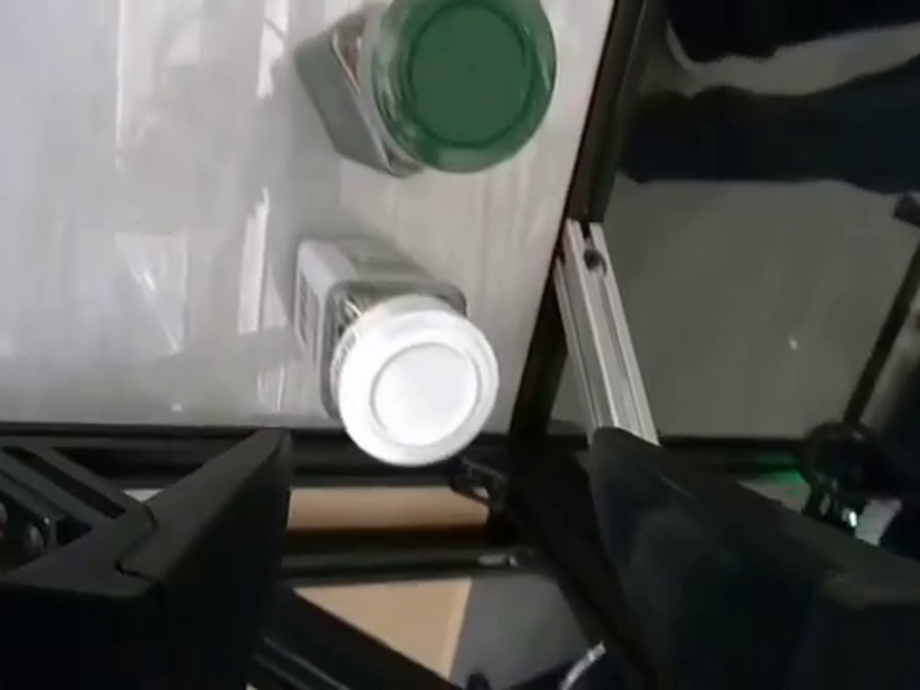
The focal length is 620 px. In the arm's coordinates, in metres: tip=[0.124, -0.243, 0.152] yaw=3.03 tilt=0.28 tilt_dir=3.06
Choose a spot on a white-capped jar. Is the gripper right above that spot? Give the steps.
White-capped jar: at (397, 351)
Spot straight below the gripper: (371, 355)
Error right in the picture ≈ 0.007 m
Error up in the picture ≈ 0.001 m
Picture right, in the arm's axes = (cos(yaw), sin(yaw)) = (cos(3.03), sin(3.03)) = (-0.994, 0.111)
Picture up, in the arm's axes = (-sin(yaw), cos(yaw)) = (-0.111, -0.994)
Move = error right × picture right + error up × picture up = 0.007 × (-0.994, 0.111) + 0.001 × (-0.111, -0.994) = (-0.007, 0.000) m
Goal = tip + move = (0.124, -0.243) + (-0.007, 0.000) = (0.117, -0.243) m
Distance to move = √((-0.007)² + 0.000²) = 0.007 m
Lined up (within 0.02 m)? 0.007 < 0.02, so yes
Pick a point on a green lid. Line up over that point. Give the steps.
Green lid: at (466, 58)
Spot straight below the gripper: (371, 355)
Error right in the picture ≈ 0.022 m
Error up in the picture ≈ 0.070 m
Picture right, in the arm's axes = (cos(yaw), sin(yaw)) = (cos(3.03), sin(3.03)) = (-0.994, 0.111)
Picture up, in the arm's axes = (-sin(yaw), cos(yaw)) = (-0.111, -0.994)
Move = error right × picture right + error up × picture up = 0.022 × (-0.994, 0.111) + 0.070 × (-0.111, -0.994) = (-0.030, -0.067) m
Goal = tip + move = (0.124, -0.243) + (-0.030, -0.067) = (0.094, -0.310) m
Distance to move = √((-0.030)² + (-0.067)²) = 0.073 m
Already lined up (within 0.02 m)? 0.073 ≥ 0.02, so no
